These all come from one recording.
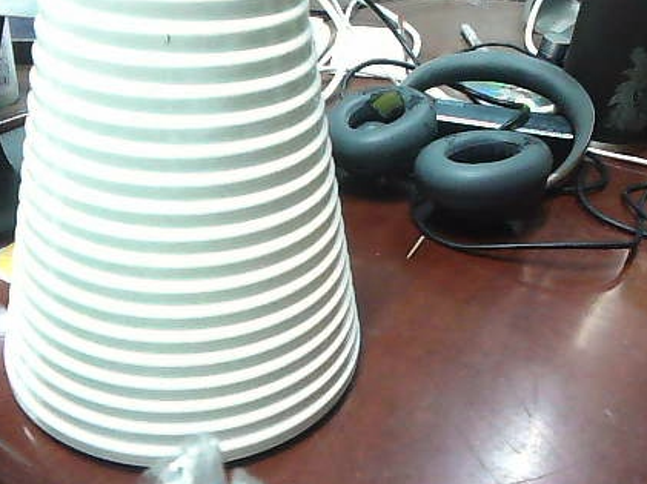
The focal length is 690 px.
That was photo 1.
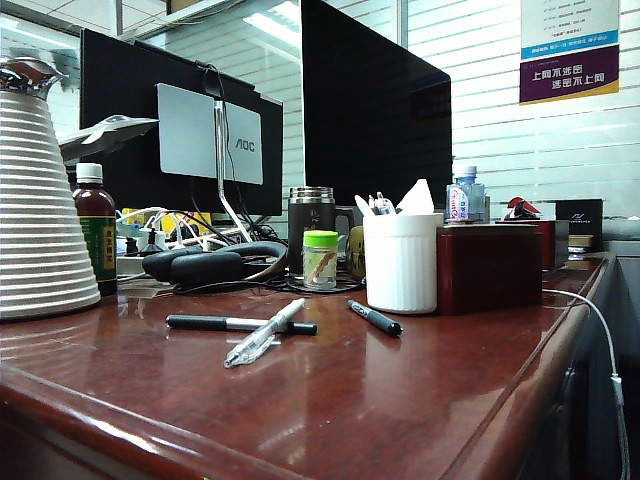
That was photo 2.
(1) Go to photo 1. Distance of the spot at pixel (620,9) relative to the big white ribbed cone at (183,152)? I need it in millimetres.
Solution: They're about 422 mm apart.
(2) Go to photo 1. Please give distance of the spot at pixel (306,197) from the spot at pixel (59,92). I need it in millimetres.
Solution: That's roughly 98 mm.
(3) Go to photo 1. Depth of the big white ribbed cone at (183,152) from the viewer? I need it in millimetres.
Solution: It's roughly 231 mm from the lens.
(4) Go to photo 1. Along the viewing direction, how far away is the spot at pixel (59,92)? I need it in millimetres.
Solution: The camera is 233 mm from the spot at pixel (59,92).
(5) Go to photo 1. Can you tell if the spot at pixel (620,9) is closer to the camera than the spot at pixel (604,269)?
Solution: no
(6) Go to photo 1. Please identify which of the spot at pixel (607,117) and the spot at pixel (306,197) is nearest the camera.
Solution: The nearer one is the spot at pixel (306,197).
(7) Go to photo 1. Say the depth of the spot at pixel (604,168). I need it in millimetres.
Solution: 536 mm.
